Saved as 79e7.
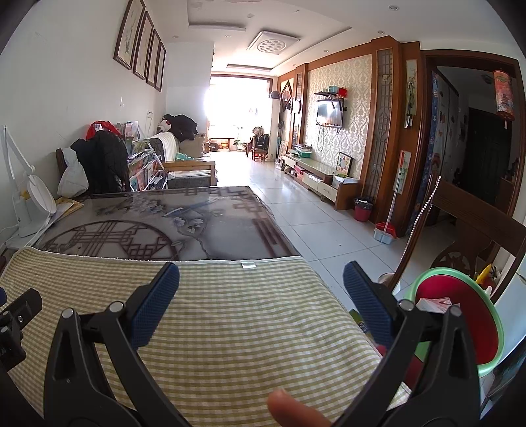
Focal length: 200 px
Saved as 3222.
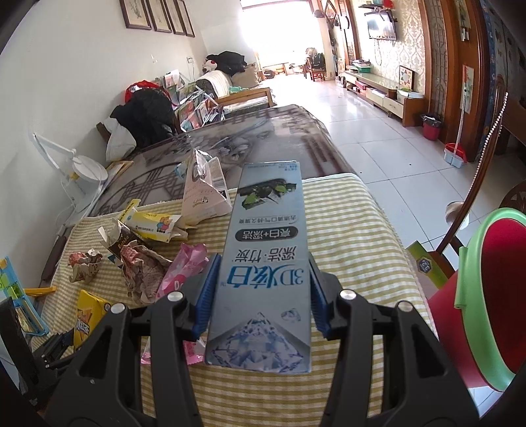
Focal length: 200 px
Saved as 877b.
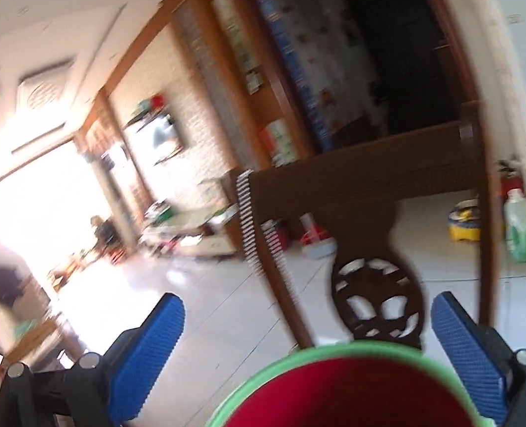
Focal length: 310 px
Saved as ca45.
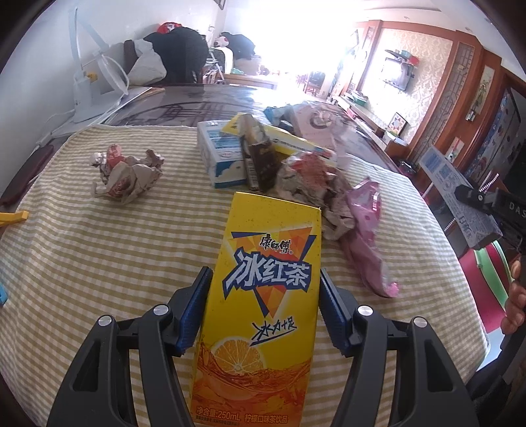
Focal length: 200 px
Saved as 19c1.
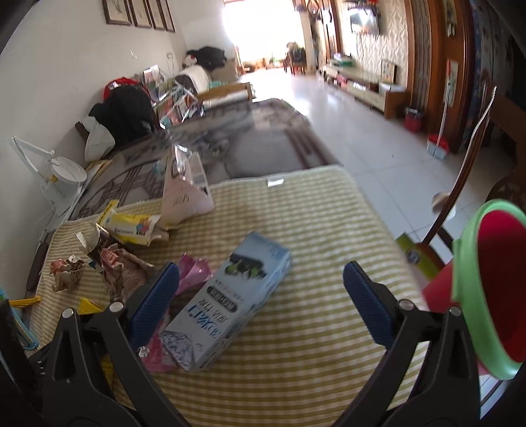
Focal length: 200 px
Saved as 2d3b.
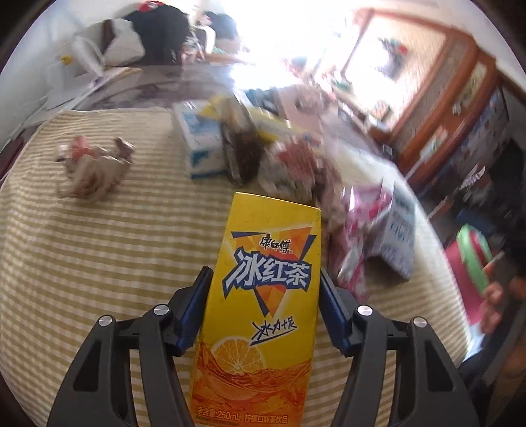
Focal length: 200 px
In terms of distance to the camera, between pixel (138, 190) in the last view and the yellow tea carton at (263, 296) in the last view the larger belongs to pixel (138, 190) in the last view.
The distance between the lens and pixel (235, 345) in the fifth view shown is 0.16 m.
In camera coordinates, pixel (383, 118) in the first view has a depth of 1.94 m.
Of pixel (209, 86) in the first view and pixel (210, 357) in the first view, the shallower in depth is pixel (210, 357) in the first view.
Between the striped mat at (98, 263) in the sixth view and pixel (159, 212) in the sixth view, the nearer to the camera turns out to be the striped mat at (98, 263) in the sixth view.
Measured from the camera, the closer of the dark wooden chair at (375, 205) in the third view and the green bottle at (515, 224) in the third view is the dark wooden chair.
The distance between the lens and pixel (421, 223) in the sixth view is 0.28 m.
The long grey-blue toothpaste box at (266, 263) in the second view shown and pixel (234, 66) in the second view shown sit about 3.48 m from each other.
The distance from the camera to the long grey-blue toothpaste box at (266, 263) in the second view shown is 0.10 m.
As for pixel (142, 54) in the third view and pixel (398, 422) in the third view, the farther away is pixel (142, 54) in the third view.
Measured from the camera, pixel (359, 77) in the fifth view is 2.10 m away.
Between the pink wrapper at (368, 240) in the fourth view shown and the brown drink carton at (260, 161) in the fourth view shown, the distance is 0.13 m.
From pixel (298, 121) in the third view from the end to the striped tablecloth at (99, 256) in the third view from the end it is 0.35 m.
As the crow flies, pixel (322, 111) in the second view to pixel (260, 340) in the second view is 2.88 m.
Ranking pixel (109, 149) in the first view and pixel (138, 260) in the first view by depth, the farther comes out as pixel (109, 149) in the first view.
